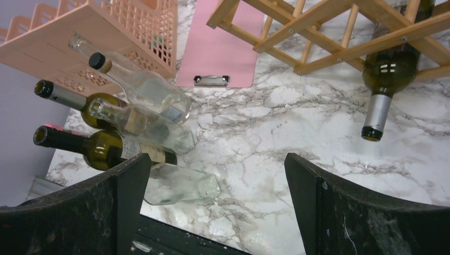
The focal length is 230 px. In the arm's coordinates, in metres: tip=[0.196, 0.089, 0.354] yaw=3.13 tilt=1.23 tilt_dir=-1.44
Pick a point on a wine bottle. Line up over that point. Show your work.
Wine bottle: at (143, 127)
Where the gripper would land: (289, 190)
Offset right in the picture ≈ -0.242 m
Offset up in the picture ≈ 0.114 m
Picture right, in the arm's axes = (cos(yaw), sin(yaw)) = (cos(3.13), sin(3.13)) = (-1.000, 0.012)
Picture up, in the arm's axes = (-sin(yaw), cos(yaw)) = (-0.012, -1.000)
Move = offset right * picture right + offset up * picture up = -0.242 * (-1.000, 0.012) + 0.114 * (-0.012, -1.000) = (0.241, -0.117) m
Goal = tip + move = (0.196, 0.089) + (0.241, -0.117) = (0.437, -0.028) m
Length of the move = sqrt(0.241^2 + (-0.117)^2) = 0.268 m
Lined up already (within 0.02 m)? 0.268 >= 0.02, so no
